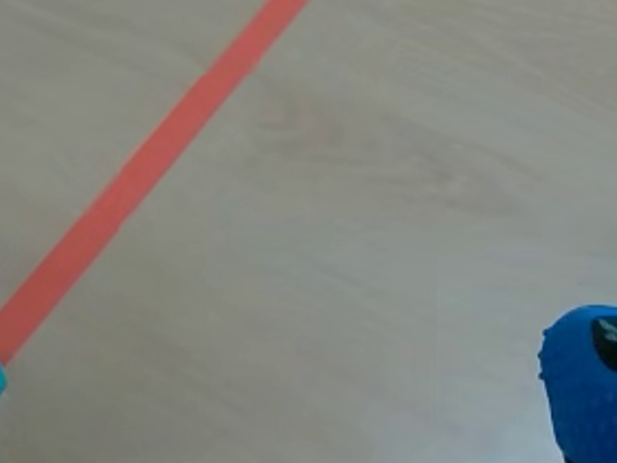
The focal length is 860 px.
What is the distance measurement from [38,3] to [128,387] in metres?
0.263

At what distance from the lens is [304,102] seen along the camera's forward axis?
0.449m

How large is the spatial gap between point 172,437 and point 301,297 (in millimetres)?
84

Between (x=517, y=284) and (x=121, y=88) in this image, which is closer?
(x=517, y=284)

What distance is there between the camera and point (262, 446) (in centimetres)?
32.7

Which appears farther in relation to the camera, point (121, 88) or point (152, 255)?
point (121, 88)

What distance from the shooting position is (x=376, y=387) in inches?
13.56

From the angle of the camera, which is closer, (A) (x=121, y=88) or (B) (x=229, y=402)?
(B) (x=229, y=402)

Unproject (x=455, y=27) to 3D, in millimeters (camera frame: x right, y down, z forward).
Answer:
(80, -110, 485)

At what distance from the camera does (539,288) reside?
0.375 metres

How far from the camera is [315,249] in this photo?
1.275 feet

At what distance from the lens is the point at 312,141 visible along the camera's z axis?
431 mm

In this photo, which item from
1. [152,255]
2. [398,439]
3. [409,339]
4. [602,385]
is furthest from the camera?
[152,255]

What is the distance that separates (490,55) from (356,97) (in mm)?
78

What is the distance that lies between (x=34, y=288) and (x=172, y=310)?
6.3 centimetres

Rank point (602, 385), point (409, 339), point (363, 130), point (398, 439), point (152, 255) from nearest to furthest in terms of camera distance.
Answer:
point (602, 385) → point (398, 439) → point (409, 339) → point (152, 255) → point (363, 130)

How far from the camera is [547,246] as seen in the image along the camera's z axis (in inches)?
15.33

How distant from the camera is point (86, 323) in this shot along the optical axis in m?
0.363

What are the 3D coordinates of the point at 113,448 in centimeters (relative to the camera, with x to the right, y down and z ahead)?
(-7.6, 8.5, 32.6)

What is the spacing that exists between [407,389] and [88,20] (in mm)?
285

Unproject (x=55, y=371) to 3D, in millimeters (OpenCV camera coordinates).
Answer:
(-104, 58, 348)

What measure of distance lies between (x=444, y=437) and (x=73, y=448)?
0.145m

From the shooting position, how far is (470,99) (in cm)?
44.9
